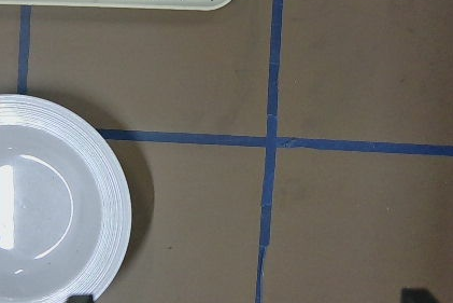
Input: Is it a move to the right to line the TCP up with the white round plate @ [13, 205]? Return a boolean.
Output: False
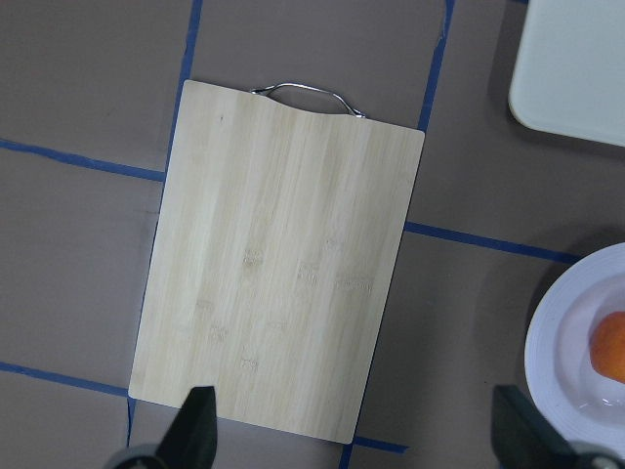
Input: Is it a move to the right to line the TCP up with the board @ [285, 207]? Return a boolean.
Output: False
